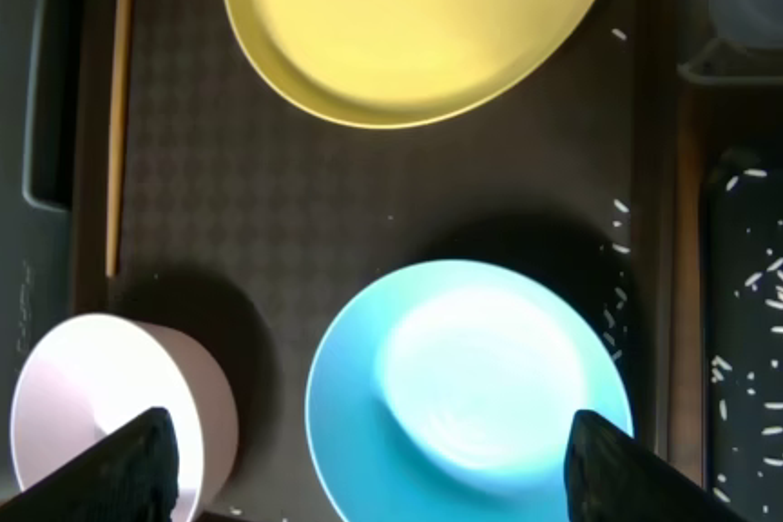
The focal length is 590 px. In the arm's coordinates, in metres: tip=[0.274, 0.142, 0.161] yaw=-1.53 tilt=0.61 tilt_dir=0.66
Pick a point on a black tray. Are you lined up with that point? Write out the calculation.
Black tray: pixel (754, 214)
Going straight down, the gripper lands at: (512, 351)
Offset right in the image ≈ 0.090 m
Offset up in the image ≈ 0.055 m
Image right, in the arm's axes = (cos(yaw), sin(yaw)) = (cos(-1.53), sin(-1.53)) = (0.041, -0.999)
Image up, in the arm's axes = (-sin(yaw), cos(yaw)) = (0.999, 0.041)
Move = offset right · image right + offset up · image up = 0.090 · (0.041, -0.999) + 0.055 · (0.999, 0.041) = (0.059, -0.088) m
Goal = tip + move = (0.274, 0.142) + (0.059, -0.088) = (0.333, 0.054) m
Distance to move = √(0.059² + (-0.088)²) = 0.106 m
Lined up (within 0.02 m)? 0.106 ≥ 0.02, so no
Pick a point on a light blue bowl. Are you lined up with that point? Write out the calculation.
Light blue bowl: pixel (444, 517)
Going straight down, the gripper lands at: (512, 351)
Offset right in the image ≈ -0.026 m
Offset up in the image ≈ -0.069 m
Image right, in the arm's axes = (cos(yaw), sin(yaw)) = (cos(-1.53), sin(-1.53)) = (0.041, -0.999)
Image up, in the arm's axes = (-sin(yaw), cos(yaw)) = (0.999, 0.041)
Move = offset right · image right + offset up · image up = -0.026 · (0.041, -0.999) + (-0.069) · (0.999, 0.041) = (-0.070, 0.023) m
Goal = tip + move = (0.274, 0.142) + (-0.070, 0.023) = (0.204, 0.165) m
Distance to move = √((-0.070)² + 0.023²) = 0.074 m
Lined up (within 0.02 m)? 0.074 ≥ 0.02, so no
